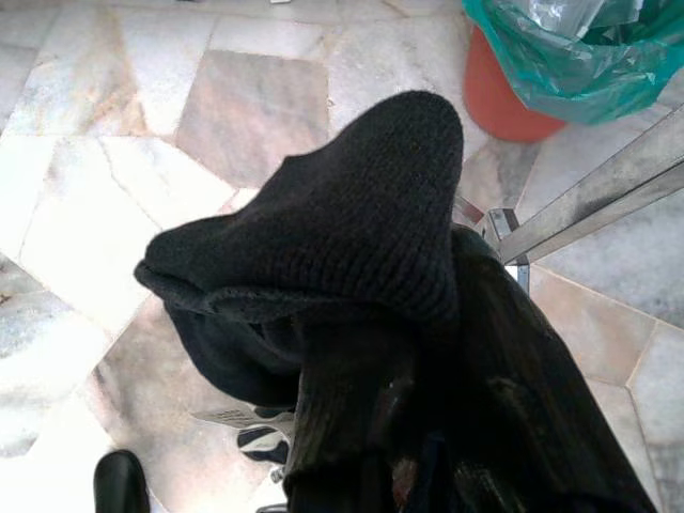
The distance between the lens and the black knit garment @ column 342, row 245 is 56 millimetres.
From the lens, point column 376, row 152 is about 66 millimetres away.
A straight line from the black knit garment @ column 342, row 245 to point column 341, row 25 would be 866 millimetres long.
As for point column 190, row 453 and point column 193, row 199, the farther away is point column 193, row 199.
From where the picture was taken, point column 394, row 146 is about 65 millimetres away.
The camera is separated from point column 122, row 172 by 755 millimetres.
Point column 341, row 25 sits 812 millimetres from the camera.
